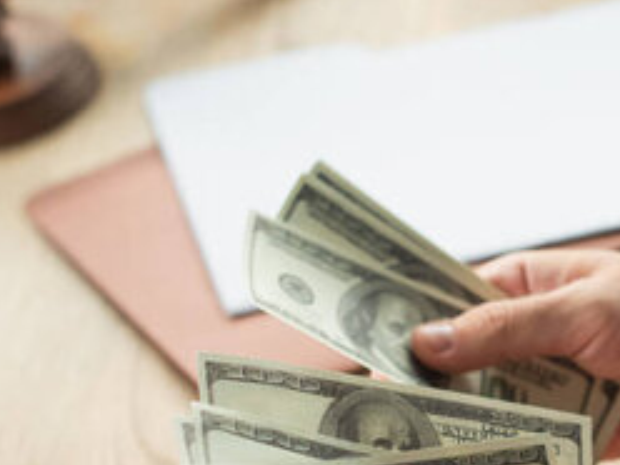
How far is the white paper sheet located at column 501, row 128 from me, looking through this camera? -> 109.4 centimeters
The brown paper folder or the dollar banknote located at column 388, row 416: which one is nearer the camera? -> the dollar banknote
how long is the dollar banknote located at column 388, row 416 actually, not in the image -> 14.3 centimeters
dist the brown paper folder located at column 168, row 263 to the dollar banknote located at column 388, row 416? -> 19.1 centimeters
